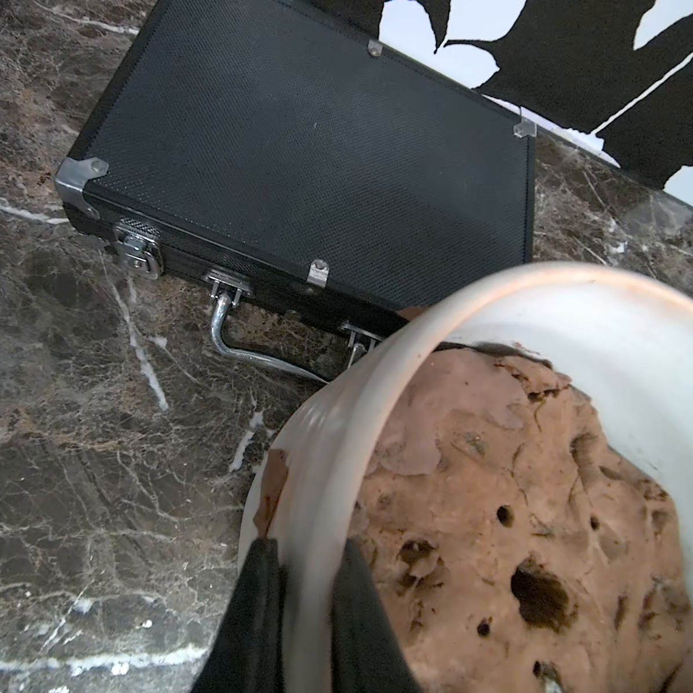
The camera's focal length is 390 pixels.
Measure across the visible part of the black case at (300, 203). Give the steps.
Physical size ≈ 20.5 cm
Edges: (250, 297), (384, 47)
Apparent size = √((384 - 250)² + (297 - 47)²) = 284 px
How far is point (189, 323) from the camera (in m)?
0.258
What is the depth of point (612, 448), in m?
0.158
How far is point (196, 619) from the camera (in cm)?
21.4
